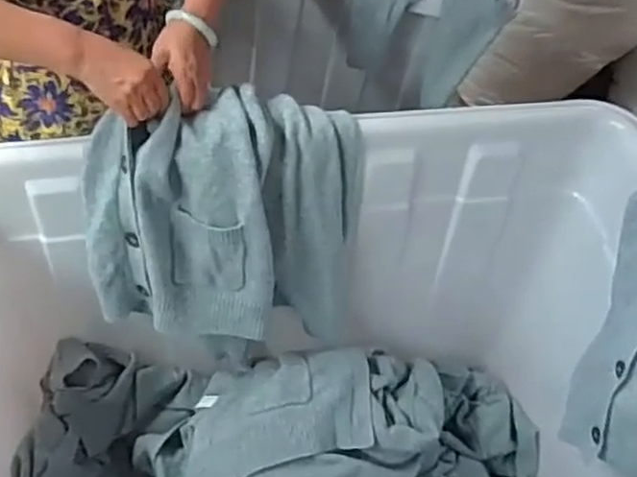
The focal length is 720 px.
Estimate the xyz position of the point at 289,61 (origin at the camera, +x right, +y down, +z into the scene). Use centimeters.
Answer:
(-5.6, -34.1, 138.3)

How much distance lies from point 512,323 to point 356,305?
28.1 cm

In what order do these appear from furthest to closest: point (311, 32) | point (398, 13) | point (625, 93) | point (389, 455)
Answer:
point (625, 93)
point (311, 32)
point (398, 13)
point (389, 455)

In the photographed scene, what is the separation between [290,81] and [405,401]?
654 mm

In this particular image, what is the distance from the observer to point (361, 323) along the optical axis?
1.24 m

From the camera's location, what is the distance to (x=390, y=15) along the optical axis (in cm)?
119.3

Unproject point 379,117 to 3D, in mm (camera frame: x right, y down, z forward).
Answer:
(80, -159, 948)

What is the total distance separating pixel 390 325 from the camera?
1.26 meters

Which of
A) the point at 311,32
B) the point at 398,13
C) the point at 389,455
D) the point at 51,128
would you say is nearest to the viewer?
the point at 51,128

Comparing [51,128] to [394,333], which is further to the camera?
[394,333]

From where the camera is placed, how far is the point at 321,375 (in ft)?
3.68

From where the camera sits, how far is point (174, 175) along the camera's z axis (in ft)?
2.93

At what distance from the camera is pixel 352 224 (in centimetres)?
106.2

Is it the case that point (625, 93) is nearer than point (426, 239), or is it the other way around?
point (426, 239)

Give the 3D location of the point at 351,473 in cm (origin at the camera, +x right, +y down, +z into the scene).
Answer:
(4.8, 35.0, 106.7)

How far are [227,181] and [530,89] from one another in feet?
4.89

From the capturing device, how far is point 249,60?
4.558ft

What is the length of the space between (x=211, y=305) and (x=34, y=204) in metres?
0.27

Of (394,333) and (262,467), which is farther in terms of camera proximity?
(394,333)

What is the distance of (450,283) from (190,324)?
17.85 inches

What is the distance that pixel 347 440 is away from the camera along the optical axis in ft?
3.56

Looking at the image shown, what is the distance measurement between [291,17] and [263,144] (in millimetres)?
510

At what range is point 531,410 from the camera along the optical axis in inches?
49.65
